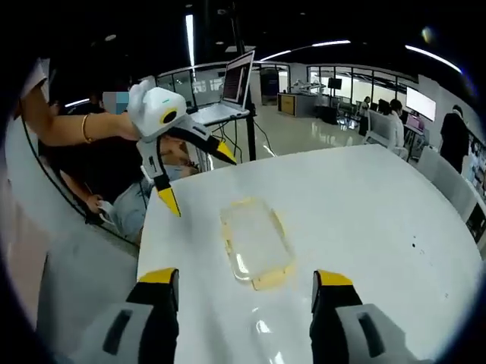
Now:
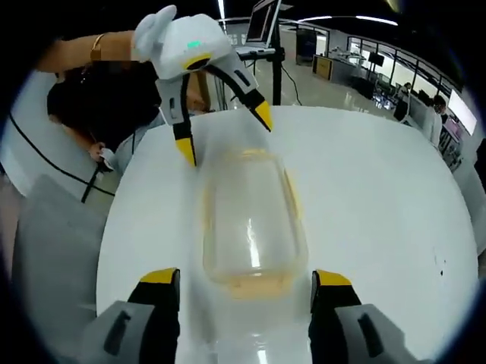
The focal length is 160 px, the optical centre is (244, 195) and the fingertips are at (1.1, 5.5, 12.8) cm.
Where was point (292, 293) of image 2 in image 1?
[290, 284]
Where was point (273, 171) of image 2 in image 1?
[263, 211]
